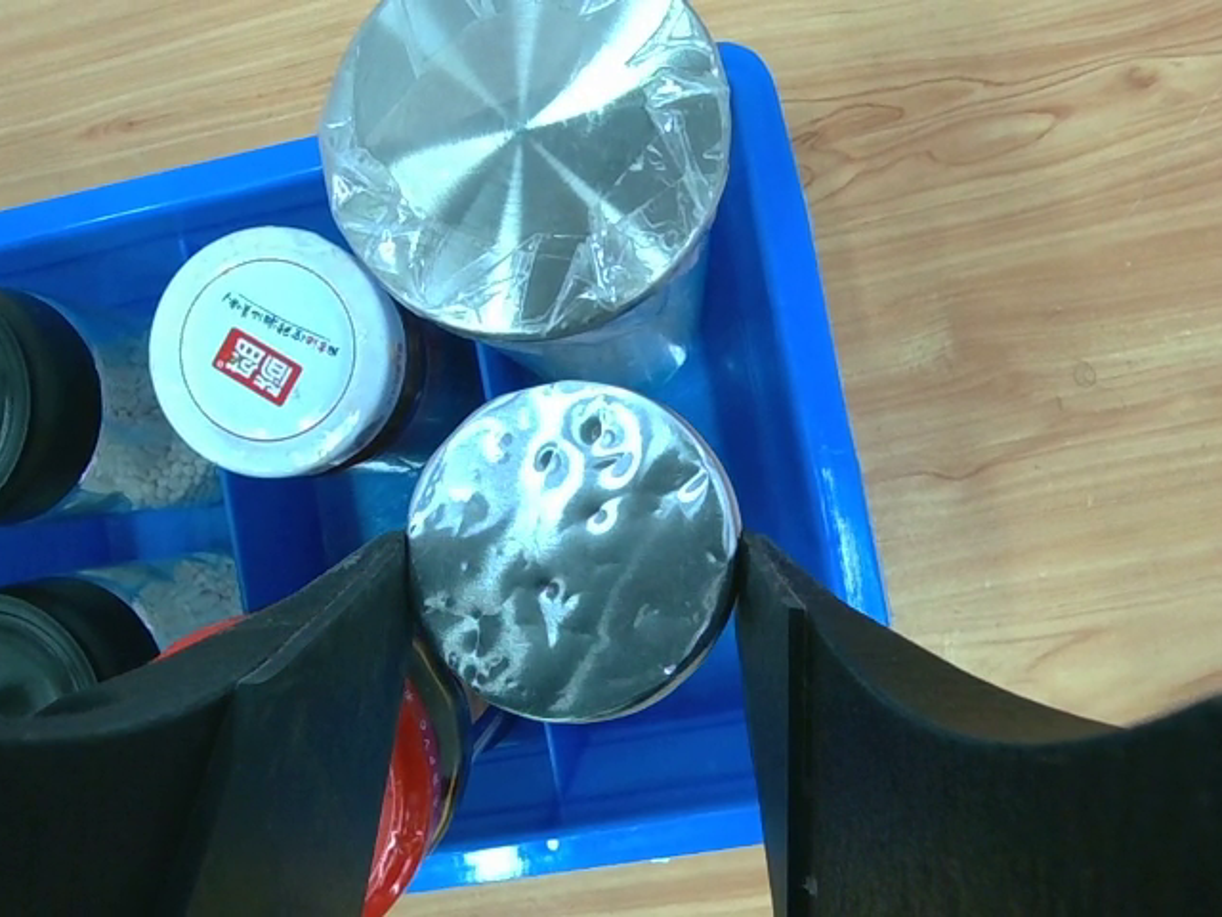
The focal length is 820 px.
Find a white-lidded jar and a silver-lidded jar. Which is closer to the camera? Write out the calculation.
White-lidded jar: pixel (287, 383), depth ≈ 19.7 cm
Silver-lidded jar: pixel (573, 511), depth ≈ 13.3 cm
Depths: 13.3 < 19.7
Closer to the camera: silver-lidded jar
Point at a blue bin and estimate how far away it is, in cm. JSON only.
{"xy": [625, 791], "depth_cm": 22.2}
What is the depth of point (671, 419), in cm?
13.4
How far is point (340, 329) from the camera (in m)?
0.196
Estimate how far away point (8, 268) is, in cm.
23.0
